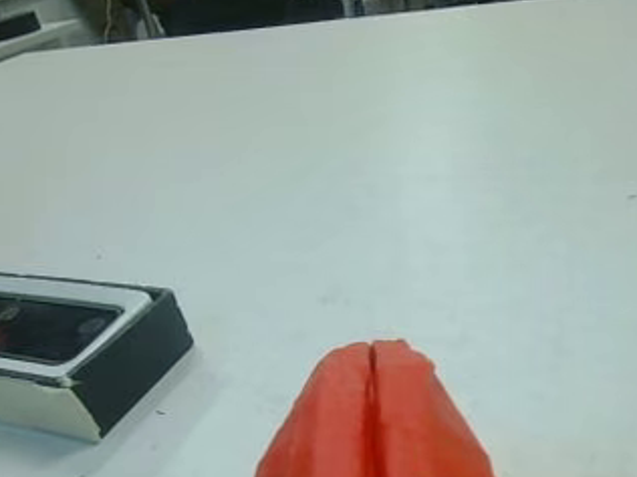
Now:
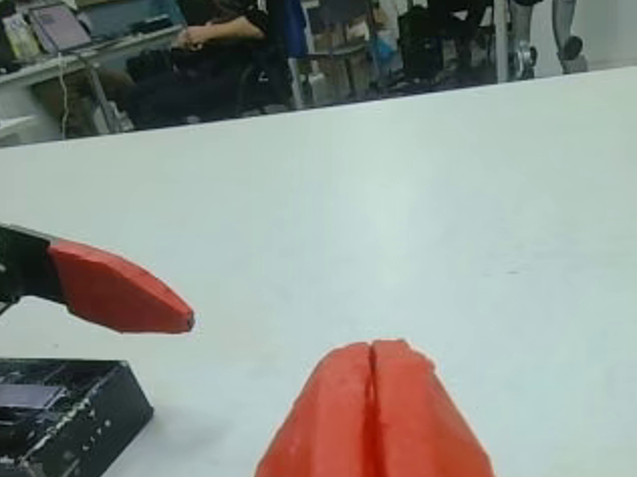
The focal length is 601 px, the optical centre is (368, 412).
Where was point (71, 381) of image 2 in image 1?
moved
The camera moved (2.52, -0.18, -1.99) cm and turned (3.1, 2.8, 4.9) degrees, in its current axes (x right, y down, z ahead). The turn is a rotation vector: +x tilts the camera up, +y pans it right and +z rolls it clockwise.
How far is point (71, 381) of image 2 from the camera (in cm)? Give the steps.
Same point in image 1: it moved, so can't triangulate
Depth ≈ 20.4 cm
